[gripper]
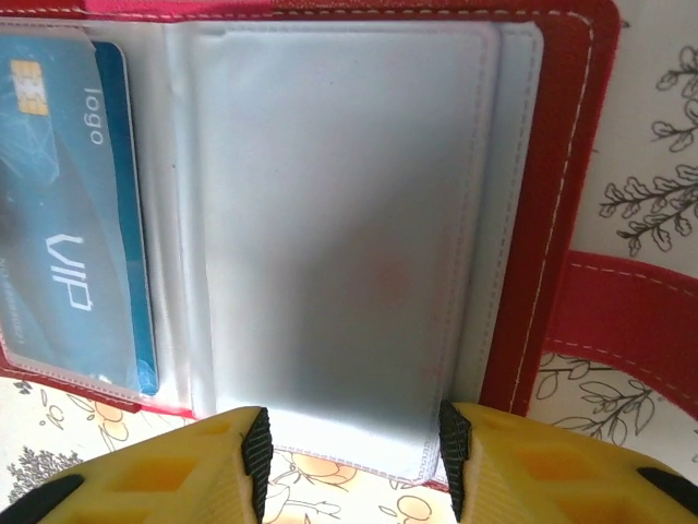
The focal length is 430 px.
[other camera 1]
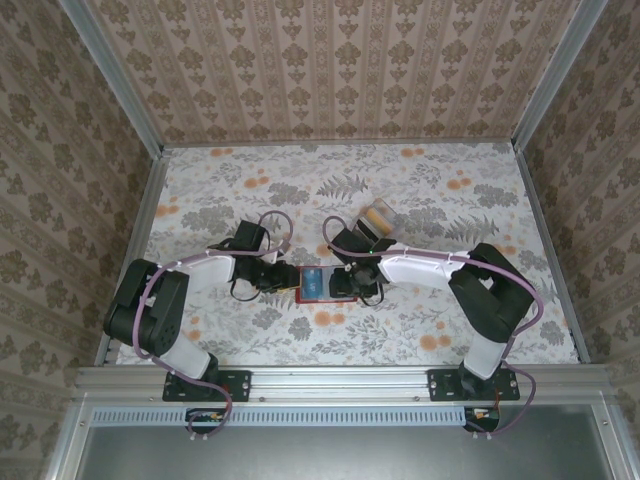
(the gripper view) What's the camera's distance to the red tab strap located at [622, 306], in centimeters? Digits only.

8.1

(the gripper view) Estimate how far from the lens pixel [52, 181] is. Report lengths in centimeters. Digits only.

9.9

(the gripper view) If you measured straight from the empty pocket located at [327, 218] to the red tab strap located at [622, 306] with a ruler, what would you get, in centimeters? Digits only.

5.9

